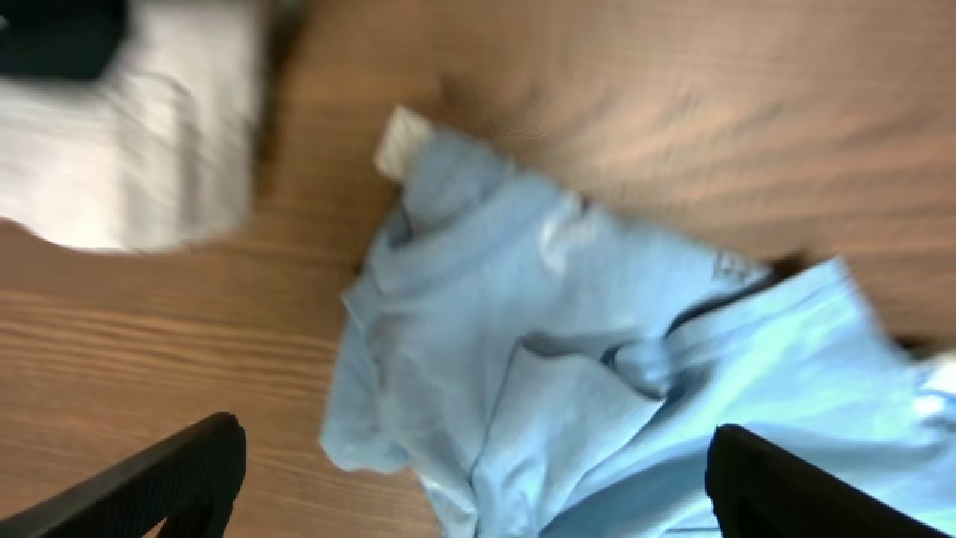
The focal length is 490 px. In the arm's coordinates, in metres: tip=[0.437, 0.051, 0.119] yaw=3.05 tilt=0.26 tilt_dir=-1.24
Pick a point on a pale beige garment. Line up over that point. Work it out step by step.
Pale beige garment: pixel (127, 148)
Where the gripper would land: (507, 291)
Gap right in the picture ≈ -0.110 m
Gap up in the picture ≈ 0.056 m
Picture right, in the arm's axes = (cos(yaw), sin(yaw)) = (cos(3.05), sin(3.05)) = (-0.996, 0.091)
Picture up, in the arm's axes = (-sin(yaw), cos(yaw)) = (-0.091, -0.996)
Move = gap right · picture right + gap up · picture up = -0.110 · (-0.996, 0.091) + 0.056 · (-0.091, -0.996) = (0.104, -0.066) m
New position = tip + move = (0.437, 0.051) + (0.104, -0.066) = (0.541, -0.015) m
Distance to move = √(0.104² + (-0.066)²) = 0.123 m
Lined up already (within 0.02 m)? 0.123 ≥ 0.02, so no
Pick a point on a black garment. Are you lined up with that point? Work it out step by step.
Black garment: pixel (61, 35)
Where the gripper would land: (507, 291)
Gap right in the picture ≈ -0.108 m
Gap up in the picture ≈ 0.082 m
Picture right, in the arm's axes = (cos(yaw), sin(yaw)) = (cos(3.05), sin(3.05)) = (-0.996, 0.091)
Picture up, in the arm's axes = (-sin(yaw), cos(yaw)) = (-0.091, -0.996)
Move = gap right · picture right + gap up · picture up = -0.108 · (-0.996, 0.091) + 0.082 · (-0.091, -0.996) = (0.100, -0.092) m
New position = tip + move = (0.437, 0.051) + (0.100, -0.092) = (0.537, -0.041) m
Distance to move = √(0.100² + (-0.092)²) = 0.136 m
Lined up (within 0.02 m)? 0.136 ≥ 0.02, so no
